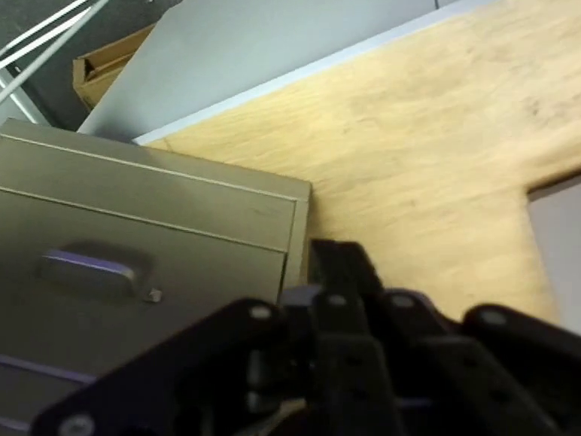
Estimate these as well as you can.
Looking through the camera, pixel (x=526, y=337) is about 0.12m away.
From the look of it, pixel (x=278, y=399) is 0.13m from the camera.
Pixel (x=390, y=428) lies at a distance from pixel (x=278, y=399) of about 0.05m.
In the depth comparison of pixel (x=390, y=428) and pixel (x=567, y=387), the closer one is pixel (x=390, y=428).
Pixel (x=193, y=333) has a depth from the camera of 0.11m.
Pixel (x=382, y=363) appears at a camera distance of 0.10m.
